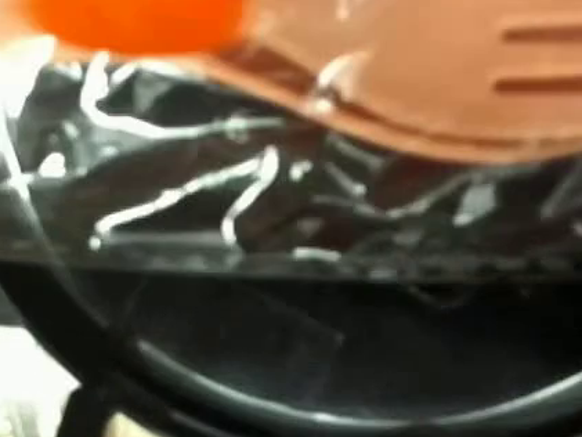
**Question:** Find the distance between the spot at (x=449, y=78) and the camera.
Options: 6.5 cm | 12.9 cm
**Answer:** 12.9 cm

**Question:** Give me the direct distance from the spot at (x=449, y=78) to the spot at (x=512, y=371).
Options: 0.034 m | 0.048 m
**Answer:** 0.048 m

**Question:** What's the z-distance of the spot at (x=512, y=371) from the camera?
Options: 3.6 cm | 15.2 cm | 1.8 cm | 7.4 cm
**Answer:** 15.2 cm

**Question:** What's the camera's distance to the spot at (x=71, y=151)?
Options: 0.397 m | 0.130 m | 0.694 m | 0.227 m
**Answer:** 0.130 m

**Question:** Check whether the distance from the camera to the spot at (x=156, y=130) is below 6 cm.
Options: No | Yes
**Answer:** No

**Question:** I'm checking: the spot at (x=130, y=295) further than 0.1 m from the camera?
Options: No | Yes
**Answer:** Yes

